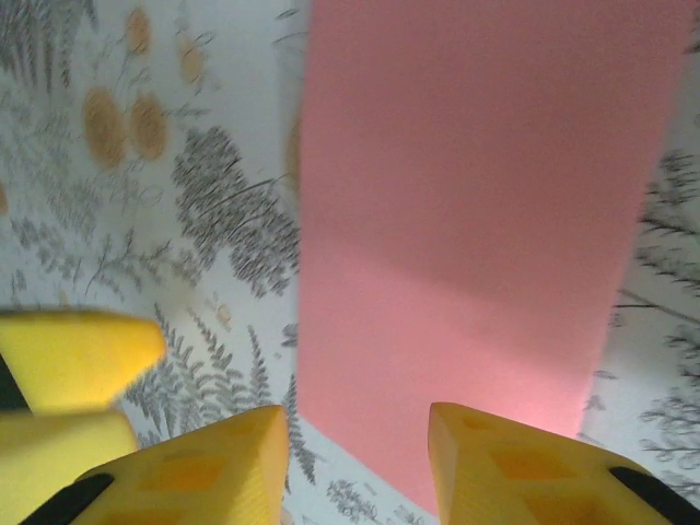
### What's the distance from my viewpoint to the paper at pixel (471,219)?
A: 24.7 centimetres
B: 11.6 centimetres
C: 5.4 centimetres
D: 2.6 centimetres
B

### I'd like the distance from the camera to the point at (265,202).
A: 23.1 centimetres
B: 16.0 centimetres
B

### What's the distance from my viewpoint to the point at (173,202)?
A: 72.7 centimetres
B: 10.0 centimetres
C: 37.5 centimetres
D: 19.3 centimetres
D

### Am I right that the point at (237,218) is closer to the camera than the point at (18,86), or not?
A: Yes
B: No
A

### How far does the camera sit from the point at (412,365)?
A: 115.5 centimetres
B: 56.8 centimetres
C: 13.8 centimetres
D: 28.0 centimetres
C

### From the camera's point of view, how much farther is the point at (73,287) than the point at (229,178)?
A: 5.4 centimetres
B: 11.0 centimetres
B

### how far is it the point at (237,218) to the point at (229,178)
A: 4.4 centimetres
B: 1.6 centimetres
C: 2.6 centimetres
B

